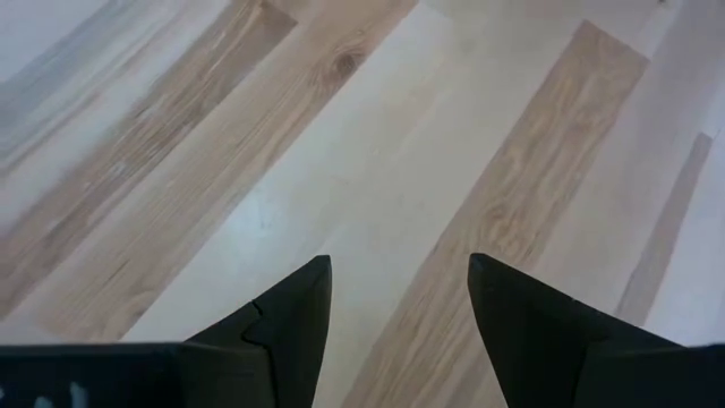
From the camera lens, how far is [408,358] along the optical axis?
0.164m

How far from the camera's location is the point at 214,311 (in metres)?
0.162

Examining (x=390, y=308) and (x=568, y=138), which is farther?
(x=568, y=138)

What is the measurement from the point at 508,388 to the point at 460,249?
99mm

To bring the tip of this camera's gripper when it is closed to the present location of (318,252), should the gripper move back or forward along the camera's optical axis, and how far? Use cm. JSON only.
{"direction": "forward", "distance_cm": 6.3}

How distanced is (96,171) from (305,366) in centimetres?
15.8

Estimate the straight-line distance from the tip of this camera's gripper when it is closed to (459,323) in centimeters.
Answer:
7.7

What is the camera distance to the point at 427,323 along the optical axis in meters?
0.169

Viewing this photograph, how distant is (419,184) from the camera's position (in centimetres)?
18.6

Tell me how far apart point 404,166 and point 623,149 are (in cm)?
12.5

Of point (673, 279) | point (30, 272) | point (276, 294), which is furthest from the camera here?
point (673, 279)

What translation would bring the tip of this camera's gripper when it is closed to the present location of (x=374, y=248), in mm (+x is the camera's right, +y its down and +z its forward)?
(-6, 0, 66)

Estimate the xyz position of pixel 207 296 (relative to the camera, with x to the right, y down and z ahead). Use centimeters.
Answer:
(-7.1, 4.0, 16.3)

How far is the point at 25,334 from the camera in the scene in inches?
6.01

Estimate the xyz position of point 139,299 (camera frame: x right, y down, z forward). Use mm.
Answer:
(-100, 40, 160)

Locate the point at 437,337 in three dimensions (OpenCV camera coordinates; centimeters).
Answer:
(3.3, 5.9, 16.8)

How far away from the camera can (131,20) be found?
196mm

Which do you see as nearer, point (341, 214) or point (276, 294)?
point (276, 294)

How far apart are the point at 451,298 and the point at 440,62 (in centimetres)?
12.9

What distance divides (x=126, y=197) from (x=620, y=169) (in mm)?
254

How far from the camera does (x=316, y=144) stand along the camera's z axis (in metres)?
0.187

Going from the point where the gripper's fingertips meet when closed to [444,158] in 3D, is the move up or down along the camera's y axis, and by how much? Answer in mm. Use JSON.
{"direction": "up", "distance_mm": 45}

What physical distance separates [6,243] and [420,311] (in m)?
0.188

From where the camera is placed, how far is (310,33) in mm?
204

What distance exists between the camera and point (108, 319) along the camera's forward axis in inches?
6.18

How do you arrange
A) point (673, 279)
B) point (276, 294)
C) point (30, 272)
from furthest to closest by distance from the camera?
point (673, 279) → point (30, 272) → point (276, 294)

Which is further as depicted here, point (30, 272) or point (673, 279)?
point (673, 279)
